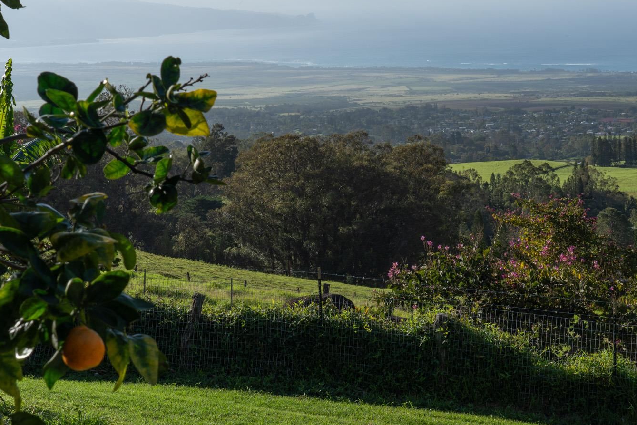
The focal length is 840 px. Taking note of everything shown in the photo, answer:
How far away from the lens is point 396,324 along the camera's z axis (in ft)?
38.3

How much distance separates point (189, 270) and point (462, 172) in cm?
4465

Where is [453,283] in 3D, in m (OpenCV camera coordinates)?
(2.36, 1.24, 14.67)

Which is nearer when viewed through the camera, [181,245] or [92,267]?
[92,267]

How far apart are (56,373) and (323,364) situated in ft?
35.2

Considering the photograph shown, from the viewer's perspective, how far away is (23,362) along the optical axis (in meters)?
1.32

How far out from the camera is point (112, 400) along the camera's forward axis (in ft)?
32.2

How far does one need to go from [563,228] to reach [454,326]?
546cm

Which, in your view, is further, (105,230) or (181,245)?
(181,245)

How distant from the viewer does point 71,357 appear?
1.12m

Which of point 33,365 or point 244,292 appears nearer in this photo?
point 33,365

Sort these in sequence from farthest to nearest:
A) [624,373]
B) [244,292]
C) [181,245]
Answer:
[181,245] > [244,292] > [624,373]

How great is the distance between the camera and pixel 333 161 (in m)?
37.7

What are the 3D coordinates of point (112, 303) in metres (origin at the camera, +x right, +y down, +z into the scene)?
(-0.29, 0.13, 1.19)

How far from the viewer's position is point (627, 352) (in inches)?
484

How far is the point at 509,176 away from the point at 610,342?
4519cm

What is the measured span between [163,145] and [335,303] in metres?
11.5

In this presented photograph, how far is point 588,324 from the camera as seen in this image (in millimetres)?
12855

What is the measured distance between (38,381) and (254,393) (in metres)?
2.71

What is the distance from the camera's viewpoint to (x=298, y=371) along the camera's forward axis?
38.4 ft

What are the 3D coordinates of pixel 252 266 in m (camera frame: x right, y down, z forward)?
(-2.98, 2.48, 38.34)

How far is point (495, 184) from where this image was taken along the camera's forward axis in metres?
56.9

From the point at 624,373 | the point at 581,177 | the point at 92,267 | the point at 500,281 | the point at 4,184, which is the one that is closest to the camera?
the point at 92,267
